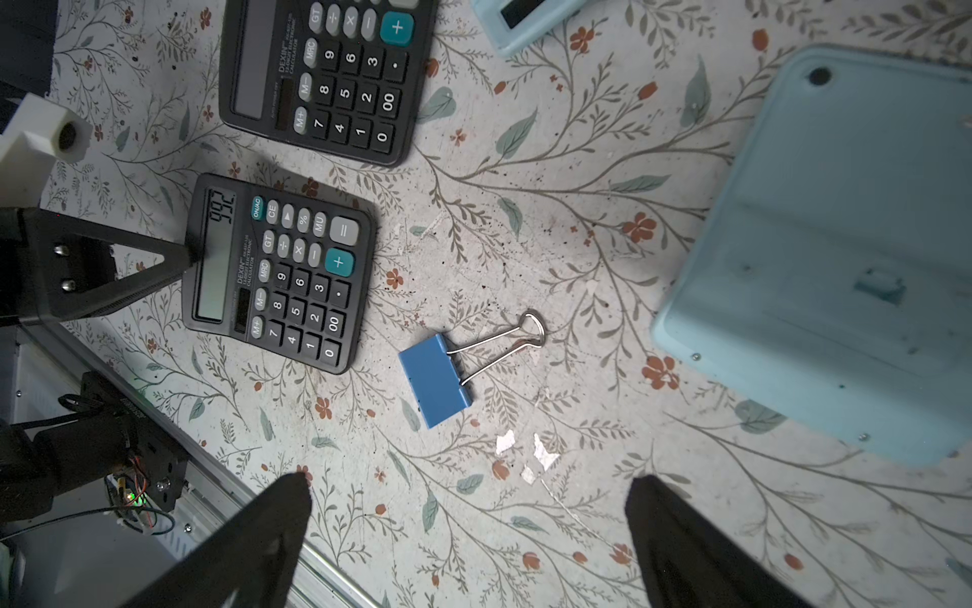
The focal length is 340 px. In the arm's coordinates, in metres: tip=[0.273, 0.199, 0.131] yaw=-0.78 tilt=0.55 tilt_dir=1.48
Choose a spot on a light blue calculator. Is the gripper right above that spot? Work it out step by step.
Light blue calculator: at (514, 22)
Spot straight below the gripper: (547, 375)
Offset right in the image ≈ -0.015 m
Offset up in the image ≈ 0.182 m
Image right, in the arm's axes = (cos(yaw), sin(yaw)) = (cos(-0.78), sin(-0.78)) = (0.711, -0.703)
Image up, in the arm's axes = (-sin(yaw), cos(yaw)) = (0.703, 0.711)
Move = offset right × image right + offset up × image up = -0.015 × (0.711, -0.703) + 0.182 × (0.703, 0.711) = (0.117, 0.140) m
Target = tip + move = (0.273, 0.199) + (0.117, 0.140) = (0.390, 0.339) m
Distance to move = √(0.117² + 0.140²) = 0.182 m
Lined up (within 0.02 m)? 0.182 ≥ 0.02, so no
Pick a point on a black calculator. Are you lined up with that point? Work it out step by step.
Black calculator: at (275, 286)
Spot straight below the gripper: (547, 375)
Offset right in the image ≈ -0.215 m
Offset up in the image ≈ 0.050 m
Image right, in the arm's axes = (cos(yaw), sin(yaw)) = (cos(-0.78), sin(-0.78)) = (0.711, -0.703)
Image up, in the arm's axes = (-sin(yaw), cos(yaw)) = (0.703, 0.711)
Move = offset right × image right + offset up × image up = -0.215 × (0.711, -0.703) + 0.050 × (0.703, 0.711) = (-0.118, 0.187) m
Target = tip + move = (0.273, 0.199) + (-0.118, 0.187) = (0.155, 0.386) m
Distance to move = √((-0.118)² + 0.187²) = 0.221 m
Lined up (within 0.02 m)? 0.221 ≥ 0.02, so no
